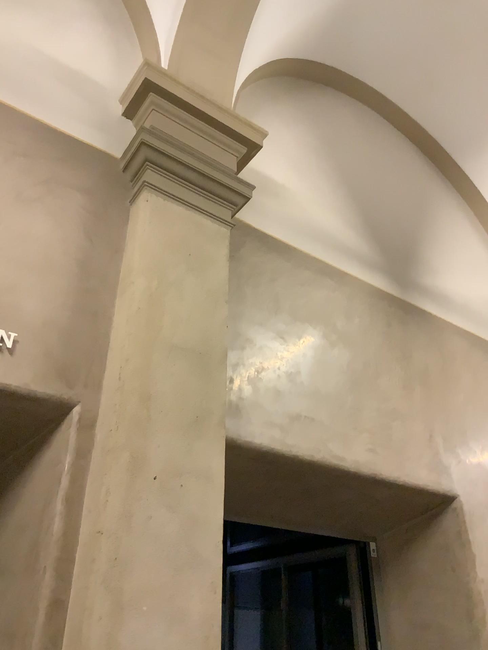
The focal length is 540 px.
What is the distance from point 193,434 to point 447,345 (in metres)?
2.68

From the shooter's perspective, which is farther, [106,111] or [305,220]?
[305,220]

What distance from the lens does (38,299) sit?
2.37 metres

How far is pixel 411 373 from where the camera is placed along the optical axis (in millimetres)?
3840

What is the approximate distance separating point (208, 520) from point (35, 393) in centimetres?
87

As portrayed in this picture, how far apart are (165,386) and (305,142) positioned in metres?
2.84

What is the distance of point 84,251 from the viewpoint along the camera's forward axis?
8.68 ft

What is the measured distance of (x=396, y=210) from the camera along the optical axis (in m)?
4.82

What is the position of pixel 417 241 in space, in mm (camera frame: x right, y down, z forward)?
(1551, -689, 4836)

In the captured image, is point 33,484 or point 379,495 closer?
point 33,484

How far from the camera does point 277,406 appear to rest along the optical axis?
295cm

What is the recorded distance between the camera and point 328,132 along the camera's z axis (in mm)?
4758

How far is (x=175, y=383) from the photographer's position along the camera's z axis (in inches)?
94.3

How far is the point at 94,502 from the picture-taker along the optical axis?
2059 mm

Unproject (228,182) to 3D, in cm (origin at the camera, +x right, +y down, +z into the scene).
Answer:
(-8, -79, 317)

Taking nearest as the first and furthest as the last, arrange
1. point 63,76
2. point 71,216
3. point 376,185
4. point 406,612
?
point 71,216, point 63,76, point 406,612, point 376,185

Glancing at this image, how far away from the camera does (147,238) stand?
2674 millimetres

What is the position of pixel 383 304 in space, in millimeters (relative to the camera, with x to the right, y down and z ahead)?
(1046, -102, 4027)

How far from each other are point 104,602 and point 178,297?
1.34 m

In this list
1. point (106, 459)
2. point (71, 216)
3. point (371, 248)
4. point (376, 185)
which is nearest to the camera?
point (106, 459)

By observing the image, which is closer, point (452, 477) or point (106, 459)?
point (106, 459)

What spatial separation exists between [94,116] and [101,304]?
1218 mm

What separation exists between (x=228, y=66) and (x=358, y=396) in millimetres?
2359
